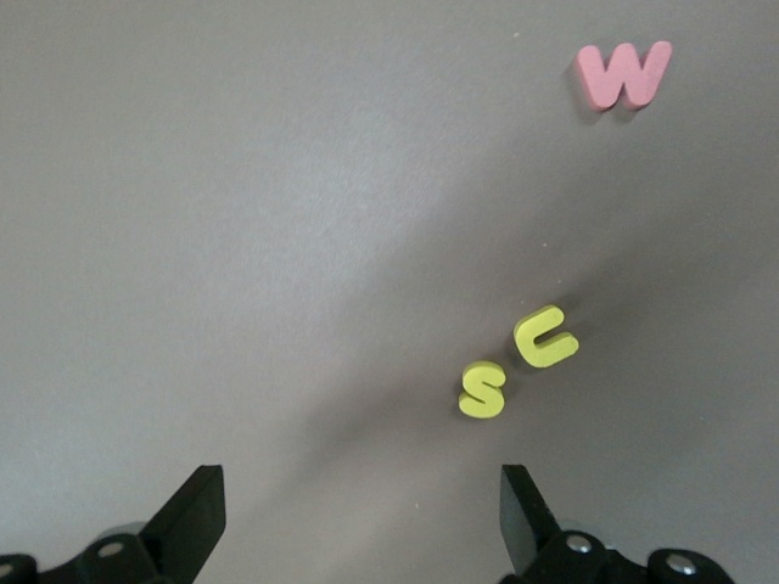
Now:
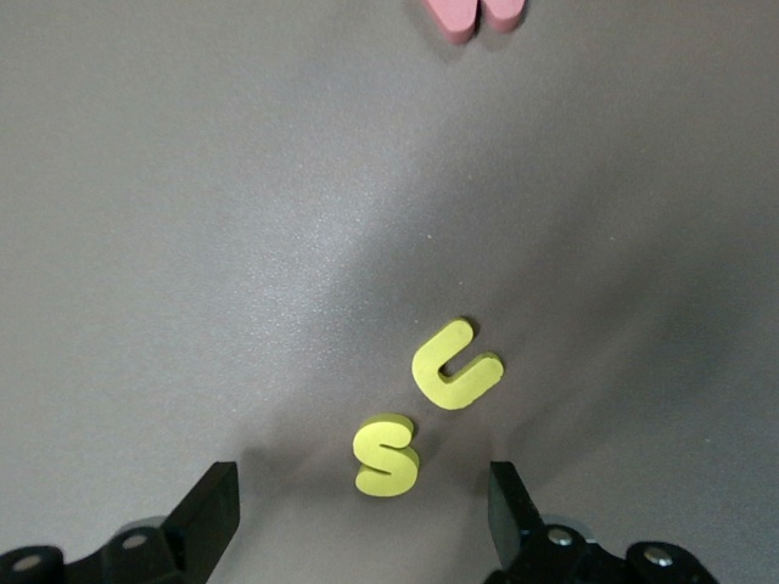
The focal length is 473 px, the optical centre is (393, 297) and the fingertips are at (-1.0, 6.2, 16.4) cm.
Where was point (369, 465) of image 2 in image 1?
[471, 394]
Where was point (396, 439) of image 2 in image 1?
[494, 380]
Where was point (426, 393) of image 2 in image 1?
[521, 352]
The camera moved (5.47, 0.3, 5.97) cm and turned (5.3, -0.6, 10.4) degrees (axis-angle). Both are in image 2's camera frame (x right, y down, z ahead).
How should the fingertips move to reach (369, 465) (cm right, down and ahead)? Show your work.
Match in image 1: (471, 394)
Lens distortion: small
Corrected for the turn = (471, 394) rotated by (-5.3, 0.6, -10.4) degrees = (499, 424)
Disparity in x = 499 - 369 = 130 px
Pixels from centre = 499 - 393 = 106 px
Depth = (focal length * move right - pixels from centre * move ahead) / disparity = (473 * 5.47 - 106 * 5.97) / 130 = (2587.31 - 632.82) / 130 = 1954.49 / 130 = 15.0 cm
Right of the camera = (x - centre x) * depth / focal length = (369 - 393) * 15.0 / 473 = -0.8 cm
Down from the camera = (y - centre y) * depth / focal length = (465 - 297) * 15.0 / 473 = 5.3 cm
From the fingertips = (right, down, depth) - fingertips = (-0.8, 5.3, 15.0) - (-1.0, 6.2, 16.4) = (0.2, -0.9, -1.4) cm
Between the fingers? yes
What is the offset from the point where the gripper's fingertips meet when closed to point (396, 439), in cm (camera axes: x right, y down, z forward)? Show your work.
Match in image 1: (494, 380)
Lens distortion: small
Corrected for the turn = (494, 380) rotated by (-5.3, 0.6, -10.4) degrees = (519, 405)
Disparity in x = 519 - 396 = 123 px
Pixels from centre = 519 - 393 = 126 px
Depth = (focal length * move right - pixels from centre * move ahead) / disparity = (473 * 5.47 - 126 * 5.97) / 123 = (2587.31 - 752.22) / 123 = 1835.09 / 123 = 14.9 cm
Right of the camera = (x - centre x) * depth / focal length = (396 - 393) * 14.9 / 473 = 0.1 cm
Down from the camera = (y - centre y) * depth / focal length = (439 - 297) * 14.9 / 473 = 4.5 cm
From the fingertips = (right, down, depth) - fingertips = (0.1, 4.5, 14.9) - (-1.0, 6.2, 16.4) = (1.1, -1.7, -1.5) cm
Between the fingers? maybe
